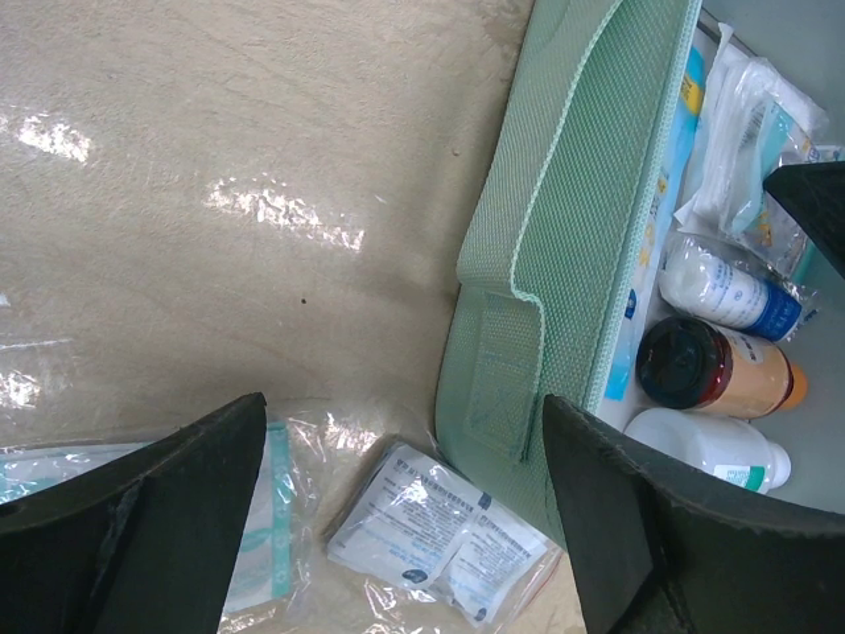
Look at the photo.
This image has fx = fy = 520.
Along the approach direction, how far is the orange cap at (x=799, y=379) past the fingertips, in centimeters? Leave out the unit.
7.7
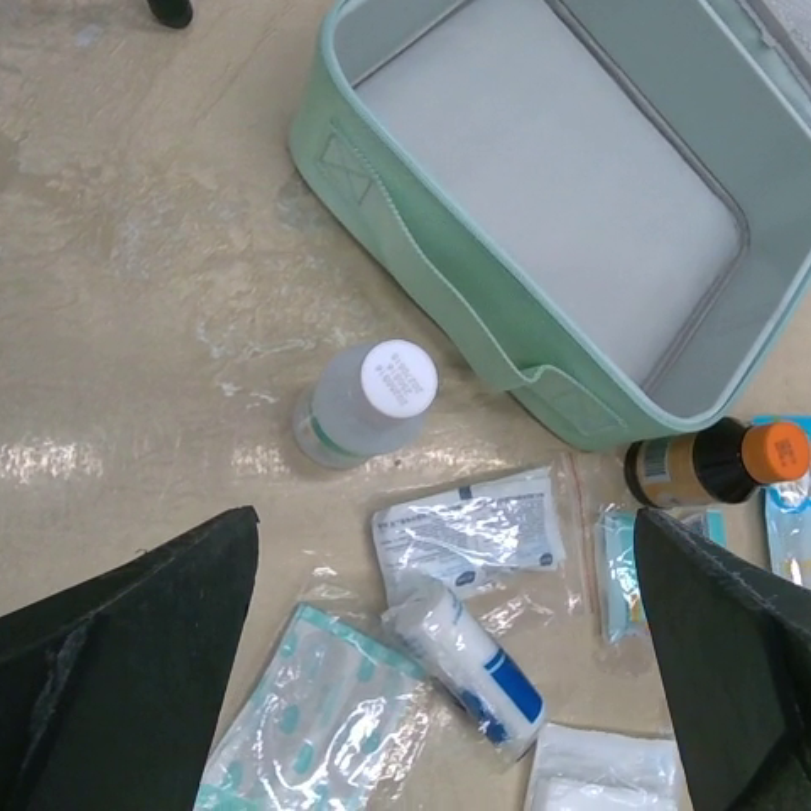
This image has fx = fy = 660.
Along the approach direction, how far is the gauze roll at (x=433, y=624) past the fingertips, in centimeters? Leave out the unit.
4.0
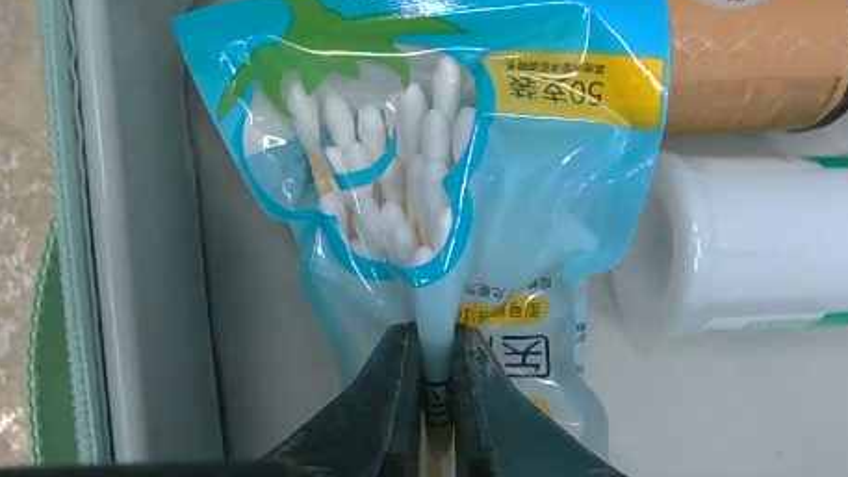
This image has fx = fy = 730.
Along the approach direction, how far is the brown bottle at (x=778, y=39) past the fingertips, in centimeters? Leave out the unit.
6.1
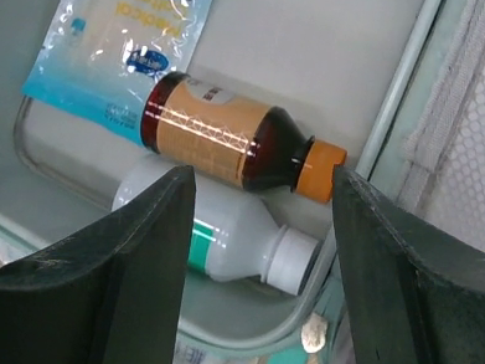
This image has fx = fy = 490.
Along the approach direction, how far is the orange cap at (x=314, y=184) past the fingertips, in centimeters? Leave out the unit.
3.8
